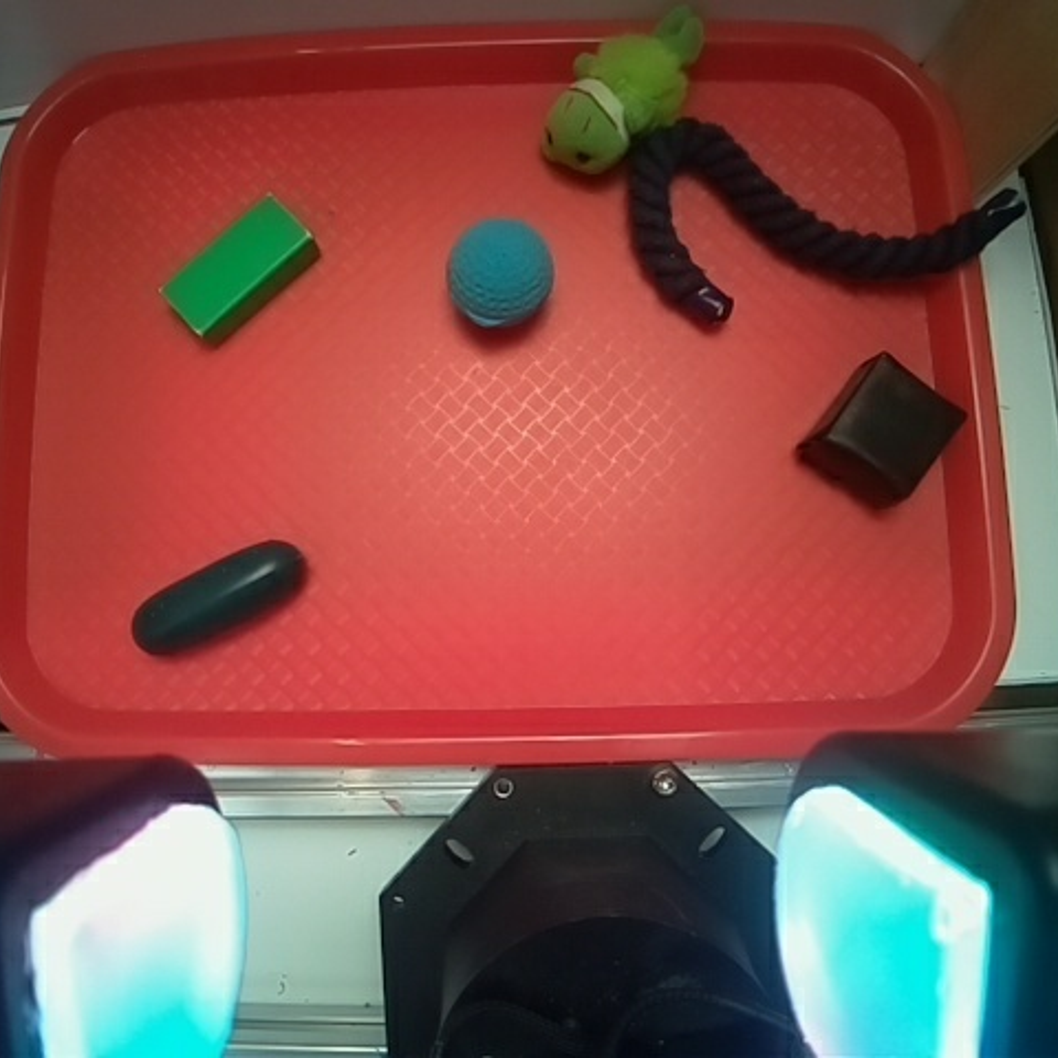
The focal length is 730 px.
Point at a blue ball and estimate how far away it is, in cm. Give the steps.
Location: (499, 272)
Endpoints: (501, 219), (501, 329)
Span in pixels = 329 − 219 = 110 px
Real span ≈ 4.0 cm
Distance = focal length × real span ÷ span in pixels = 730 × 4.0 ÷ 110 = 26.5 cm
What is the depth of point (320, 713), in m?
0.28
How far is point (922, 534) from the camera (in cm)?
28.2
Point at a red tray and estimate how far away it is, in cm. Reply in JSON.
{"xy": [481, 640], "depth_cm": 28.1}
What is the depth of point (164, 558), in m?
0.28
